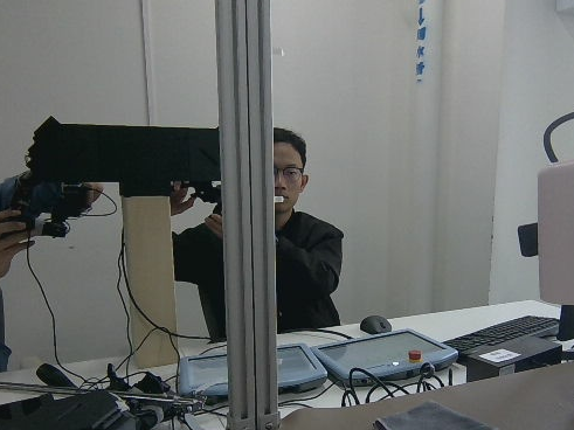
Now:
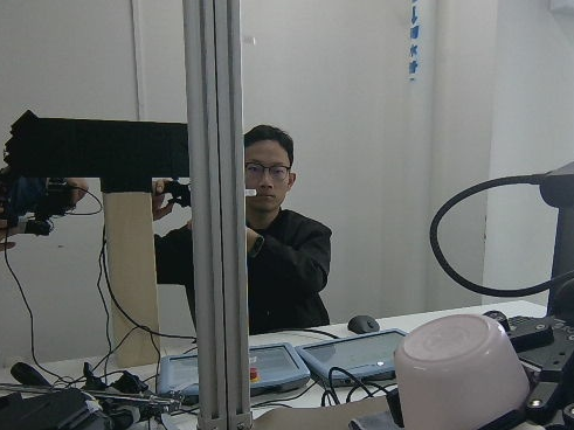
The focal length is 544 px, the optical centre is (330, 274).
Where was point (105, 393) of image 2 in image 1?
[129, 393]
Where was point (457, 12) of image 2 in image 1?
[464, 13]
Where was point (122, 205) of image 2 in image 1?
[141, 208]
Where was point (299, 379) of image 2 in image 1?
[317, 379]
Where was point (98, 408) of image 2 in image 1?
[126, 408]
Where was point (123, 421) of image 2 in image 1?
[148, 421]
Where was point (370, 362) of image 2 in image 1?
[385, 362]
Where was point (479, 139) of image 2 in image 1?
[487, 140]
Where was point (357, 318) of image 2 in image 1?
[369, 318]
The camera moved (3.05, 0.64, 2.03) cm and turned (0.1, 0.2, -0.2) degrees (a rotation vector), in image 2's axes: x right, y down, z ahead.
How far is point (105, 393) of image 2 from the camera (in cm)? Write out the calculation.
In image 1: (129, 393)
Lens distortion: small
Without the rotation = (129, 393) rotated by (-0.1, -0.2, 0.2) degrees = (126, 393)
Shift in x = 126 − 105 = 21 px
Pixels from centre = 126 − 330 = -204 px
Depth = (focal length × move right − pixels from centre × move ahead) / shift = (544 × 3.05 − (-204) × 2.03) / 21 = (1659.2 − (-414.12)) / 21 = 2073.32 / 21 = 98.7 cm
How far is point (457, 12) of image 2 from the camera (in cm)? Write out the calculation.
In image 1: (464, 13)
Lens distortion: small
Without the rotation = (464, 13) rotated by (-0.1, -0.2, 0.2) degrees = (463, 15)
Shift in x = 463 − 457 = 6 px, too small to triangulate
Depth ≈ 240.1 cm
